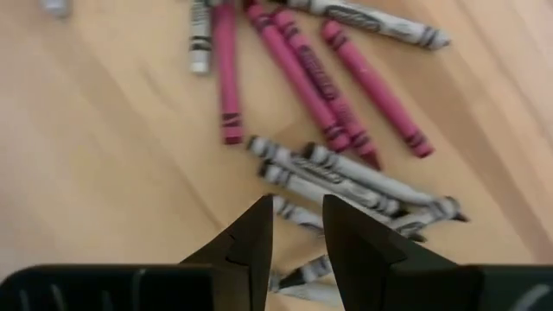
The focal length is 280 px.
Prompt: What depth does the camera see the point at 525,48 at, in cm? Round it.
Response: About 14 cm from the camera.

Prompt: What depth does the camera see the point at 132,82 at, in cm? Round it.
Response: About 13 cm from the camera.

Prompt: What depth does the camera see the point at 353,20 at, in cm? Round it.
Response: About 13 cm from the camera.

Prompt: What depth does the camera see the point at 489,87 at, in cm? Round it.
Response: About 14 cm from the camera.

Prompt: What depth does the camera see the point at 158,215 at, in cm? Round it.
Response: About 14 cm from the camera.

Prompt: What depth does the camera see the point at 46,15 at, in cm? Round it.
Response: About 13 cm from the camera.

